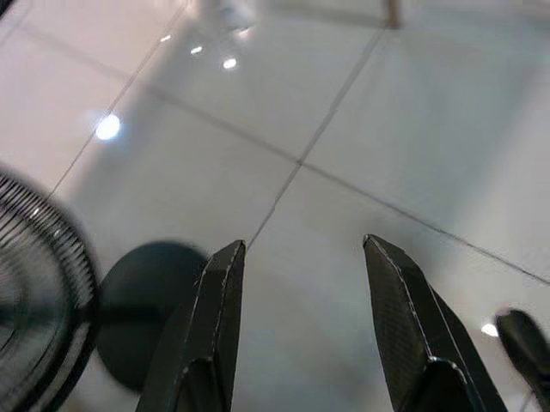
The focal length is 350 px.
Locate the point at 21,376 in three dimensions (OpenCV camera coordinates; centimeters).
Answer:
(-27.9, 18.7, 38.2)

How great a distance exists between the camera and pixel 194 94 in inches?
34.39

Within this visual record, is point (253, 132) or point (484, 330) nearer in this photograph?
point (484, 330)

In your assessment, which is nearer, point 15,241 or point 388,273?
point 388,273

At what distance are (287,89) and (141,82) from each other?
399 millimetres

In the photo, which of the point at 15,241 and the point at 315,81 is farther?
the point at 315,81

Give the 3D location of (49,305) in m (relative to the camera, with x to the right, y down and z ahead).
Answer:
(-0.264, 0.116, 0.406)

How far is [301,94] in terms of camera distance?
2.686ft

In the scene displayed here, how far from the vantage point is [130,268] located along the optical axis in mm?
778

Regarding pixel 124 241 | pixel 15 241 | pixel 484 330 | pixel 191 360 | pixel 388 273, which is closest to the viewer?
pixel 191 360

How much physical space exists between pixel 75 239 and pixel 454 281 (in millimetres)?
605

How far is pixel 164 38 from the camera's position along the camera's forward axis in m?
0.95

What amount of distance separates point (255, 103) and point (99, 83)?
1.497 ft

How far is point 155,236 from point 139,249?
1.76 inches

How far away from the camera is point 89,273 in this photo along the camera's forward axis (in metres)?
0.42

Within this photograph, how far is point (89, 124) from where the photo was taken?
0.91 meters

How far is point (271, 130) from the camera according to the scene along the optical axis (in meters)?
0.81

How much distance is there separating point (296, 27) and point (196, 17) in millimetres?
289

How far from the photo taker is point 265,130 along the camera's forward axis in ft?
2.67

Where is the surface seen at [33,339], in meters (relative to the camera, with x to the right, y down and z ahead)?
(-0.274, 0.151, 0.394)

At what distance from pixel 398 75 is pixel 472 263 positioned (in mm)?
448

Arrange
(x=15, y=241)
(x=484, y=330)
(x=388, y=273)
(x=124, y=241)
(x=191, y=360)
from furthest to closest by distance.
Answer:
(x=124, y=241) → (x=484, y=330) → (x=15, y=241) → (x=388, y=273) → (x=191, y=360)

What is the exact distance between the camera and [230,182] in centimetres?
79.4
